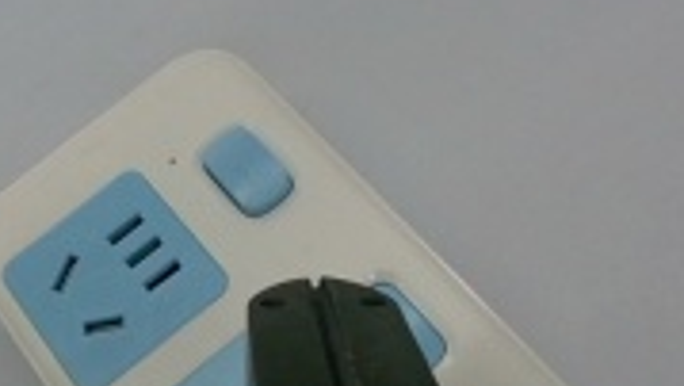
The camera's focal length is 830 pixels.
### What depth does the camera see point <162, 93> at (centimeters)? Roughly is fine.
approximately 17 cm

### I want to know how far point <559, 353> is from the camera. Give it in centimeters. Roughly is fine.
approximately 17 cm

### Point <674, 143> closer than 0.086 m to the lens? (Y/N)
N

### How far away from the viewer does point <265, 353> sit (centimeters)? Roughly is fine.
approximately 9 cm

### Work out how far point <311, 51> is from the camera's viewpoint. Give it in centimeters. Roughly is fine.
approximately 21 cm

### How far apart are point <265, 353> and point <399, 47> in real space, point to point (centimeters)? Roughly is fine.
approximately 13 cm

